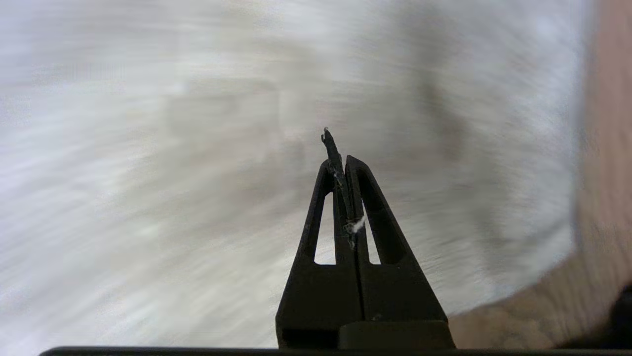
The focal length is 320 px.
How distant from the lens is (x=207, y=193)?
9.67 inches

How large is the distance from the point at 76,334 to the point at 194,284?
137mm

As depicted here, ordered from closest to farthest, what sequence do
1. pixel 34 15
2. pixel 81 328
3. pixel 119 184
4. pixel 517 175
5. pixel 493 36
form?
pixel 34 15
pixel 493 36
pixel 119 184
pixel 517 175
pixel 81 328

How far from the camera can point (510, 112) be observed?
23.4cm

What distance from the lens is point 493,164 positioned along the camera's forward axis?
25.6 cm

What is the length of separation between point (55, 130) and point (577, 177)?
42.5cm

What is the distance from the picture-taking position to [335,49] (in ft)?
0.655

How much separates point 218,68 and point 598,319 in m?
0.567

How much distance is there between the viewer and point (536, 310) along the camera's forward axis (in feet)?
1.346

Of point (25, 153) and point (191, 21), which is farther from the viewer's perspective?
point (25, 153)

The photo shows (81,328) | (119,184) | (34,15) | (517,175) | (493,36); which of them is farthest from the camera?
(81,328)

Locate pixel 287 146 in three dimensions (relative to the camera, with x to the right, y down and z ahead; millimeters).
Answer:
(-21, -27, 231)

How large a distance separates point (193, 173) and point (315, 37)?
5.03 inches

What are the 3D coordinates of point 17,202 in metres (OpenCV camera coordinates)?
(-0.219, 0.013, 0.232)

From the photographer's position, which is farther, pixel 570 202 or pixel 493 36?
pixel 570 202

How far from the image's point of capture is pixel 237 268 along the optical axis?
0.292 meters

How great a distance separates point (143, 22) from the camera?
181 mm

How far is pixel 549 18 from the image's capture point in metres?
0.203

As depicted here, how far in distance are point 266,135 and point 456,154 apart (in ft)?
0.477

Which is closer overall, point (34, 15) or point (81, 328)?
point (34, 15)

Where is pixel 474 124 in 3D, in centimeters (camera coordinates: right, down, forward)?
(11.7, -4.4, 23.6)

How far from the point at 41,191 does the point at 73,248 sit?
57 mm

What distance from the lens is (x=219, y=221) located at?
10.29 inches
